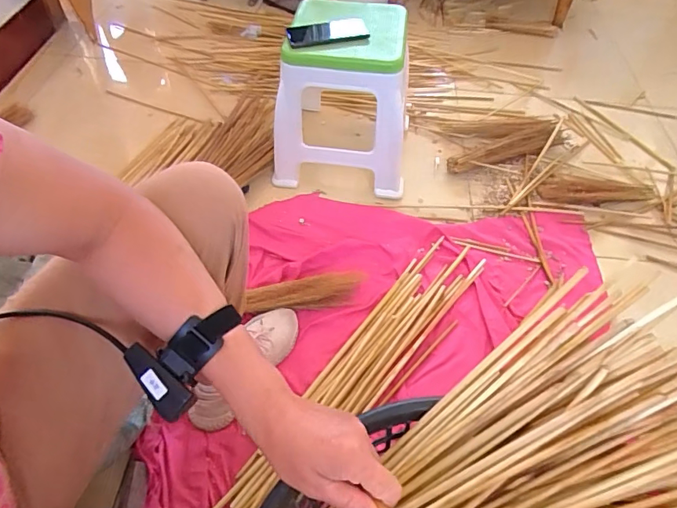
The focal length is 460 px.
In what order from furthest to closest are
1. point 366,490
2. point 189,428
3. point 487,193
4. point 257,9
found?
point 257,9 > point 487,193 > point 189,428 > point 366,490

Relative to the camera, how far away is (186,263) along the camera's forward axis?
1.333 feet

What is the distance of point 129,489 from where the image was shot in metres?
0.705

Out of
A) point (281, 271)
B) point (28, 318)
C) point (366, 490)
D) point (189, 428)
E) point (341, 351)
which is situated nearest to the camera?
point (366, 490)

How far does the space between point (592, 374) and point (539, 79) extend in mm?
1204

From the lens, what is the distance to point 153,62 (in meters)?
1.413

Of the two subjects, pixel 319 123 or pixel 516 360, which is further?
pixel 319 123

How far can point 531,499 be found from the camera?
21.59 inches

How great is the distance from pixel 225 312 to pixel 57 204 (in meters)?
0.156

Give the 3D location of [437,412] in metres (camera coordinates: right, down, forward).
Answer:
(0.123, 0.195, 0.586)

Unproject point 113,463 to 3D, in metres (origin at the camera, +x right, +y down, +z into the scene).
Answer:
(-0.338, 0.313, 0.721)

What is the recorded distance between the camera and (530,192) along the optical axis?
3.644 feet

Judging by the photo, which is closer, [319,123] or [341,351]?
[341,351]

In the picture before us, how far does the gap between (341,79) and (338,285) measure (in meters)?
0.415

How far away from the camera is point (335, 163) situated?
1.075 metres

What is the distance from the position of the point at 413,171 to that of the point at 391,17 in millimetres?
379

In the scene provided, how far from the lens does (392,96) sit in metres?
0.928

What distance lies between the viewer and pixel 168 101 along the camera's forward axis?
1448mm

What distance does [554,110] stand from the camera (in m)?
1.296

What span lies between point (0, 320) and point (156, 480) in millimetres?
407

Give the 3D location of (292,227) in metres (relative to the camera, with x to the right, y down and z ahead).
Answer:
(-0.103, -0.064, 1.044)

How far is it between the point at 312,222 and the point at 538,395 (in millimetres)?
626

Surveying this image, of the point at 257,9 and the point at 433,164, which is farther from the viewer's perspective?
the point at 257,9
